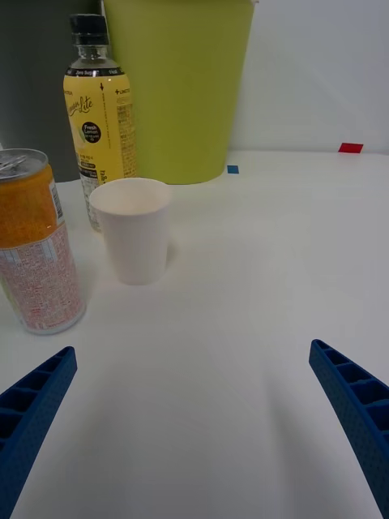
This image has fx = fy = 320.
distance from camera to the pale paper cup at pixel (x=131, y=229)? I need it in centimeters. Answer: roughly 25.5 cm
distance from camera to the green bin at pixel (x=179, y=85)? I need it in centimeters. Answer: roughly 39.3 cm
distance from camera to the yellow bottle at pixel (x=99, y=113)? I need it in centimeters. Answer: roughly 29.0 cm
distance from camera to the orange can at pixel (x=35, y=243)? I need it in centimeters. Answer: roughly 20.5 cm
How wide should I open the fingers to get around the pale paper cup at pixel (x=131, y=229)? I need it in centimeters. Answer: roughly 5.8 cm
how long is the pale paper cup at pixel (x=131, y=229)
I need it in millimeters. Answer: roughly 101 mm
